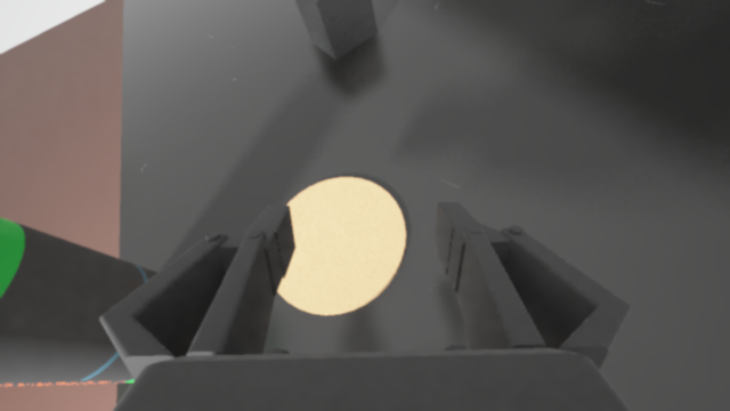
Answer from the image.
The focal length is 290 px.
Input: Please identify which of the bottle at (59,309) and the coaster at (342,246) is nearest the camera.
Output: The bottle
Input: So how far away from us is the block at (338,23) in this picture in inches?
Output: 11.6 inches
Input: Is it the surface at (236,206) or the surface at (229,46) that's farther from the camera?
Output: The surface at (229,46)
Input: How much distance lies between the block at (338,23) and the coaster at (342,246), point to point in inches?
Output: 9.3 inches
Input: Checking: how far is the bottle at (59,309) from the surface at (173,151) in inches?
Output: 8.6 inches
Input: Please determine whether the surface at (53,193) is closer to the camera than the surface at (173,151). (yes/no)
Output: No
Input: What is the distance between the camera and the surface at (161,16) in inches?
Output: 20.4 inches
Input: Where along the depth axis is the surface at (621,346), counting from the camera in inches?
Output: 5.5 inches
